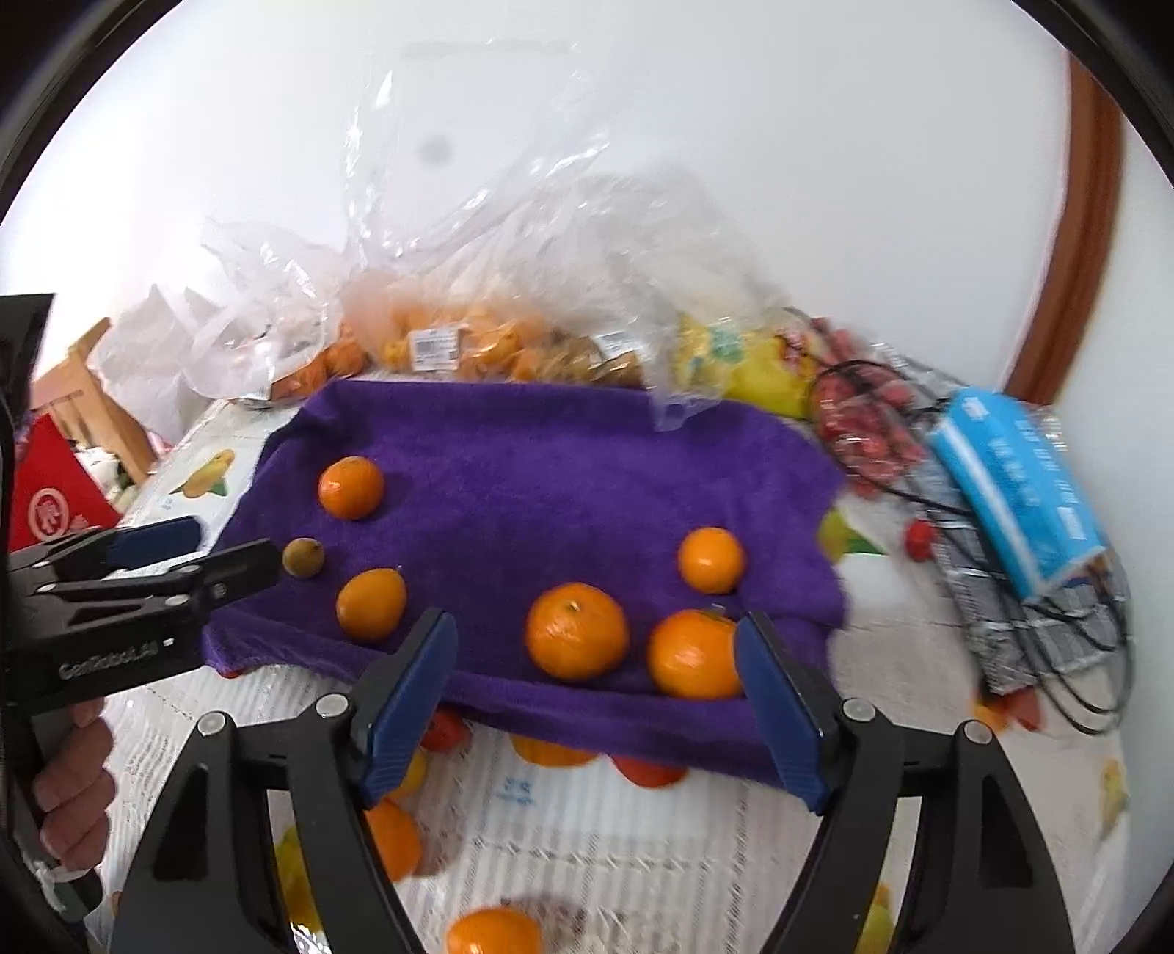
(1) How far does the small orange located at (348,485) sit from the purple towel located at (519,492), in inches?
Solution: 4.2 inches
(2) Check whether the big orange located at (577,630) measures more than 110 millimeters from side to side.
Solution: nope
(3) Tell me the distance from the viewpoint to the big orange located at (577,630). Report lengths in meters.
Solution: 0.179 meters
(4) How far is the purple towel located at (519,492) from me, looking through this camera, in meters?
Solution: 0.280 meters
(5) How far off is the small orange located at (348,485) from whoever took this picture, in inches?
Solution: 9.6 inches
